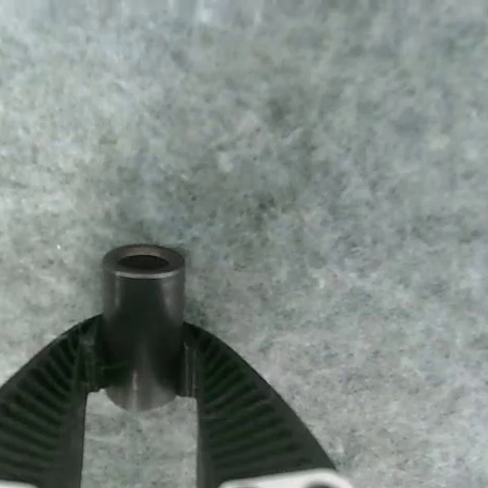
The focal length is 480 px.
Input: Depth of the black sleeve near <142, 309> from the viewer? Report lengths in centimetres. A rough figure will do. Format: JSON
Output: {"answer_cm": 10}
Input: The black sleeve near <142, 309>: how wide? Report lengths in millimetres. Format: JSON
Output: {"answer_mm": 18}
